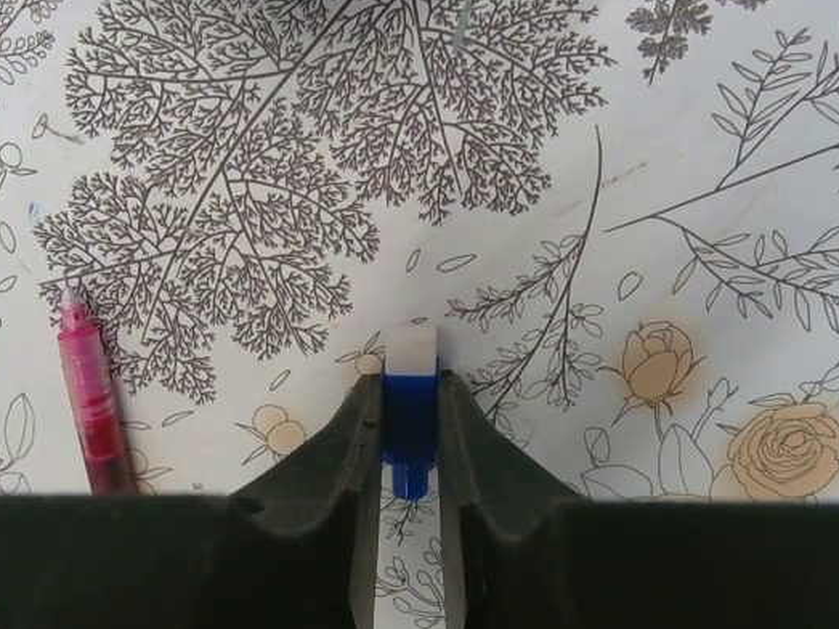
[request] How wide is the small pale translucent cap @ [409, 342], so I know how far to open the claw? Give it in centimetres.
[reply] roughly 1.1 cm
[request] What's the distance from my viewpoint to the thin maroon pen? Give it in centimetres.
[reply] roughly 15.8 cm
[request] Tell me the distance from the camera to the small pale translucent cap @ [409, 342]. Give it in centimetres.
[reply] roughly 14.6 cm
